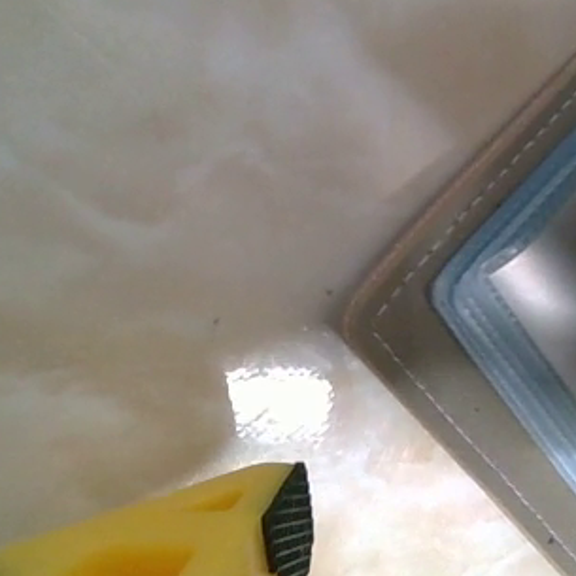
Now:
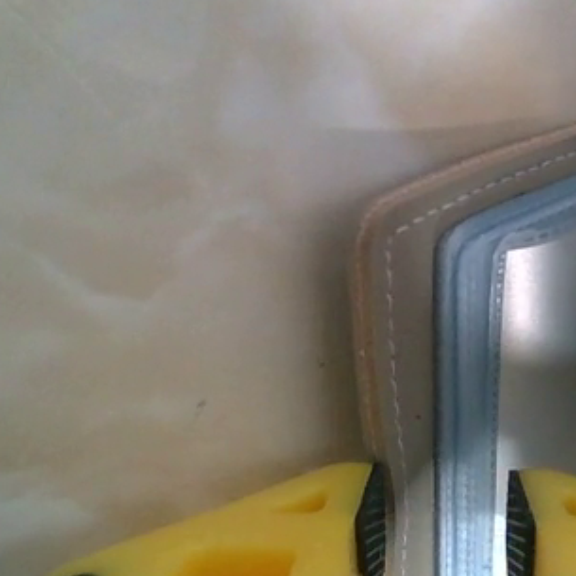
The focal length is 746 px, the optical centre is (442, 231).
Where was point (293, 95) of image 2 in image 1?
[278, 42]
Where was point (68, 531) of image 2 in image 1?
[108, 427]
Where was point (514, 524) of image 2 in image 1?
moved
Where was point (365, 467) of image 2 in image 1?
on the gripper
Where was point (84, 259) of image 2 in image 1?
[99, 189]
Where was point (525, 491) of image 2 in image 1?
on the gripper
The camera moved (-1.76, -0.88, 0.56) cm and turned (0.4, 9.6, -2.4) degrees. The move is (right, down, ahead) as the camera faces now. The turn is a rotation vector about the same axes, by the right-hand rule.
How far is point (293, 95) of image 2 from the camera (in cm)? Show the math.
Match in image 1: (278, 42)
Lens distortion: small
Without the rotation = (278, 42) rotated by (-0.4, -9.6, 2.4) degrees = (150, 28)
Shift in x = 150 - 293 = -143 px
Pixels from centre = 150 - 442 = -292 px
Depth = (focal length * move right - pixels from centre * move ahead) / shift = (746 * (-1.76) - (-292) * 0.56) / (-143) = (-1312.96 - (-163.52)) / (-143) = -1149.44 / (-143) = 8.0 cm
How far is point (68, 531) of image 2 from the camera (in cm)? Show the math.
Match in image 1: (108, 427)
Lens distortion: small
Without the rotation = (108, 427) rotated by (-0.4, -9.6, 2.4) degrees = (-66, 434)
Shift in x = -66 - 68 = -134 px
Pixels from centre = -66 - 442 = -508 px
Depth = (focal length * move right - pixels from centre * move ahead) / shift = (746 * (-1.76) - (-508) * 0.56) / (-134) = (-1312.96 - (-284.48)) / (-134) = -1028.48 / (-134) = 7.7 cm
